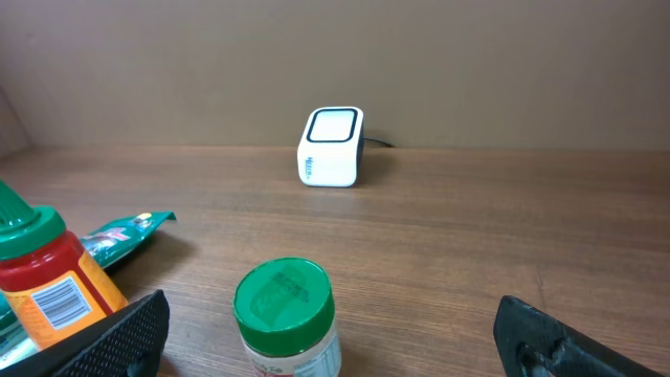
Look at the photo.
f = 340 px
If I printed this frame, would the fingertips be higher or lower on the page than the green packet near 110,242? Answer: Lower.
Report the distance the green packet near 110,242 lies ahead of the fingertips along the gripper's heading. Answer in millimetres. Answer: 237
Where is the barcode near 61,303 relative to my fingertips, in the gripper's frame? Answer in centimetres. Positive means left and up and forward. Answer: +20.2, -11.1, +11.9
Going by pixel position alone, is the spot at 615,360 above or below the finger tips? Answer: Below.
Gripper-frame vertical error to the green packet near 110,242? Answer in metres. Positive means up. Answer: -0.137
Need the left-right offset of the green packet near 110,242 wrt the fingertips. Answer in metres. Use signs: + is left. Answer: +0.244
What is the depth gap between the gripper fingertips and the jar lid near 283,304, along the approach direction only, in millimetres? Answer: 92
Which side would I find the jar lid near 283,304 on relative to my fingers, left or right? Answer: left
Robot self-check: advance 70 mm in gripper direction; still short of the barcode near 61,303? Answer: Yes.
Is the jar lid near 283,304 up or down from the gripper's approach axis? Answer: down
